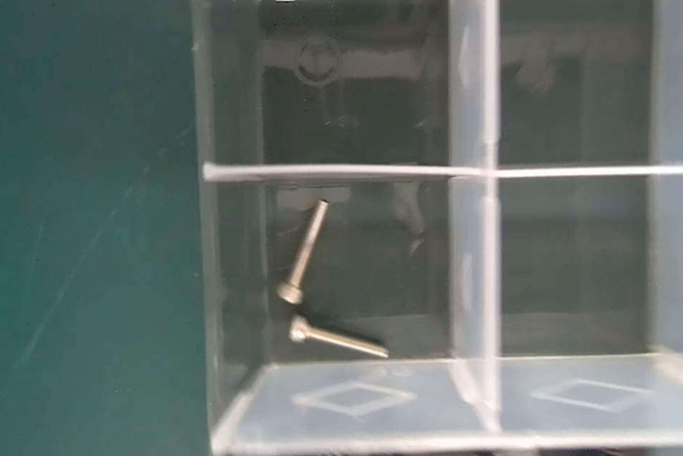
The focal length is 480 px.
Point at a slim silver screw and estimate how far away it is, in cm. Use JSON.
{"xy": [289, 290], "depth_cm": 17.5}
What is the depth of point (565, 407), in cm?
13.5
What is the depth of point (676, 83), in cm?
15.6
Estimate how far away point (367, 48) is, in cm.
16.9
